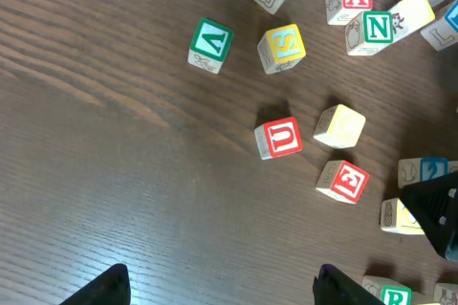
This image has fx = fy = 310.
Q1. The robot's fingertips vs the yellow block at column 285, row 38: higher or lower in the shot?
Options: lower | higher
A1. lower

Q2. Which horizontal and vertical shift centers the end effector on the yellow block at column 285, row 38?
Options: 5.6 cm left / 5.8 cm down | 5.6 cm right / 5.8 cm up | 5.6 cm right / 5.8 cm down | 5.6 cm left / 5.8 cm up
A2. 5.6 cm right / 5.8 cm up

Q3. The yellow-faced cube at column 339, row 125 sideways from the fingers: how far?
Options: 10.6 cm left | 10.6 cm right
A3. 10.6 cm right

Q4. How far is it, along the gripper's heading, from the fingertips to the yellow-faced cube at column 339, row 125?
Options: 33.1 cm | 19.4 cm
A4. 19.4 cm

